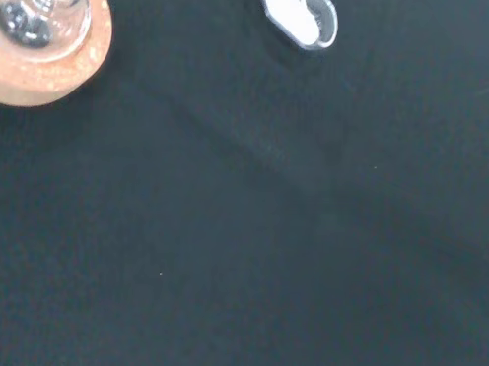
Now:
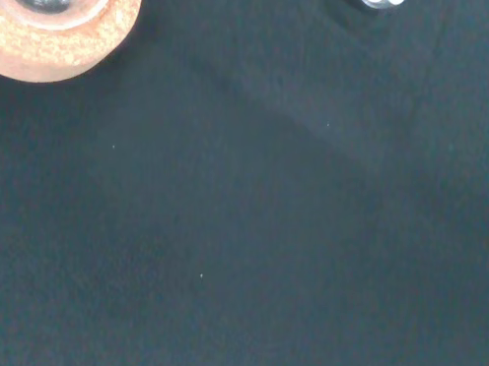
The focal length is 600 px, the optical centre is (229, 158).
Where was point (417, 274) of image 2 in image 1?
[348, 277]
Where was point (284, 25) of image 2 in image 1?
[231, 63]
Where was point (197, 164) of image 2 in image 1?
[157, 179]
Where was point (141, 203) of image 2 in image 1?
[108, 210]
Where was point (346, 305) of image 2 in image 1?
[286, 303]
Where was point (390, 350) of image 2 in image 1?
[326, 344]
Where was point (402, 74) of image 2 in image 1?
[333, 106]
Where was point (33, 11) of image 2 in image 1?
[20, 47]
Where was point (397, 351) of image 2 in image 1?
[332, 345]
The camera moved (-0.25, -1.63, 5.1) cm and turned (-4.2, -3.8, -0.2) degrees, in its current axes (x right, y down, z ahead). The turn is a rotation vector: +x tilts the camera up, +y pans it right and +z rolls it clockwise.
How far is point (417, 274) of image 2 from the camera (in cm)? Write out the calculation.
Same point in image 1: (348, 277)
Lens distortion: small
With the camera's turn undone = (348, 277) rotated by (4.2, 3.8, 0.2) degrees = (388, 234)
Parallax in y = 234 - 274 = -40 px
Pixels from centre = 234 - 158 = 76 px
Depth = (focal length × move down - pixels from centre × move ahead) / parallax = (600 × (-1.63) - 76 × 5.1) / (-40) = (-978 - 387.6) / (-40) = -1365.6 / (-40) = 34.1 cm
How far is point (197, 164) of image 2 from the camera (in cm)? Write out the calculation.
Same point in image 1: (157, 179)
Lens distortion: small
With the camera's turn undone = (157, 179) rotated by (4.2, 3.8, 0.2) degrees = (197, 135)
Parallax in y = 135 - 164 = -29 px
Pixels from centre = 135 - 158 = -23 px
Depth = (focal length × move down - pixels from centre × move ahead) / parallax = (600 × (-1.63) - (-23) × 5.1) / (-29) = (-978 - (-117.3)) / (-29) = -860.7 / (-29) = 29.7 cm
